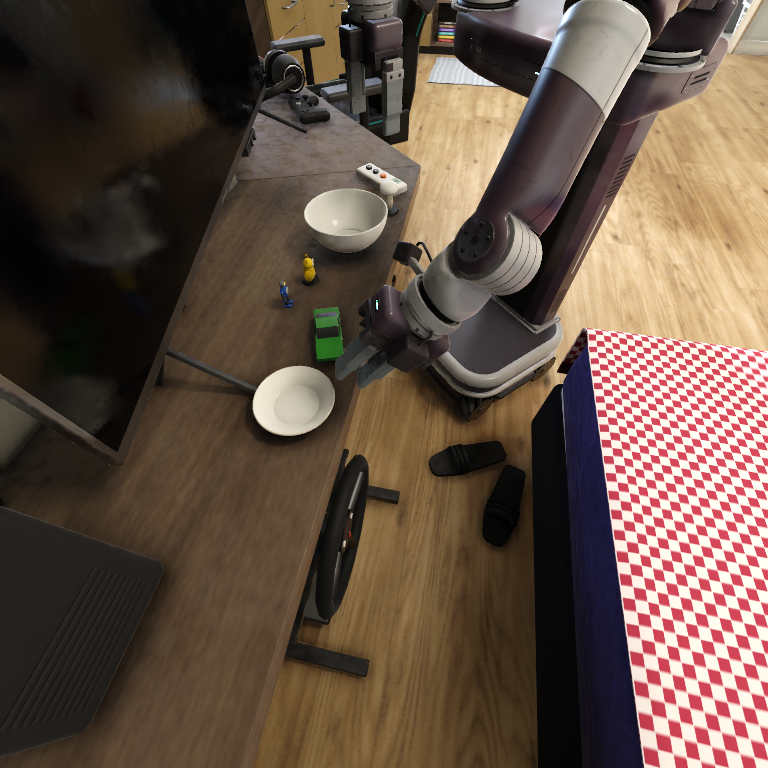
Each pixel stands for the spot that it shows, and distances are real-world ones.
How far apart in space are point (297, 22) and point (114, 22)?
244.0cm

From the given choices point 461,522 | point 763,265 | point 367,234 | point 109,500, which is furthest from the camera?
point 763,265

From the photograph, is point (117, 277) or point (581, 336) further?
point (581, 336)

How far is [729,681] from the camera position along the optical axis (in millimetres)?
497

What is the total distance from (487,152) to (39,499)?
2.891 m

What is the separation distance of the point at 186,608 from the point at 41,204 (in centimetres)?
39.5

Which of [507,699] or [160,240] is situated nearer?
[160,240]

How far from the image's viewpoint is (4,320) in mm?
279

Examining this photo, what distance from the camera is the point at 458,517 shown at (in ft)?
3.838

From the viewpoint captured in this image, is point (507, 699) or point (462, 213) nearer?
point (507, 699)

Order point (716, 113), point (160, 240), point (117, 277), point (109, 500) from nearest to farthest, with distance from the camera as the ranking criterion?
point (117, 277)
point (109, 500)
point (160, 240)
point (716, 113)

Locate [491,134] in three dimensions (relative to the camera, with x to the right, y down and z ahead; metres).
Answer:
(0.765, -1.775, 2.665)

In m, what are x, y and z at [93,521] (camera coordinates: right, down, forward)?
(-0.336, 0.159, 0.434)

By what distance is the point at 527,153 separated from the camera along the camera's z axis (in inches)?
11.78

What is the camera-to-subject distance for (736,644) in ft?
1.705

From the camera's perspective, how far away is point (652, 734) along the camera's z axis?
469 millimetres

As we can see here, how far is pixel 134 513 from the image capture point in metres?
0.438

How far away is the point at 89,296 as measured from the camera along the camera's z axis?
36.1 cm

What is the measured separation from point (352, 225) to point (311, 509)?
1.790ft

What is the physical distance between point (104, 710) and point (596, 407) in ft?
2.700

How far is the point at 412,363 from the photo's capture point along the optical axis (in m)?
0.403

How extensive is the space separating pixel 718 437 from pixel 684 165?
259.3cm

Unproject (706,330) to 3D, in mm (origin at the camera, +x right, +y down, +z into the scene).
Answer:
(1373, -228, 1594)
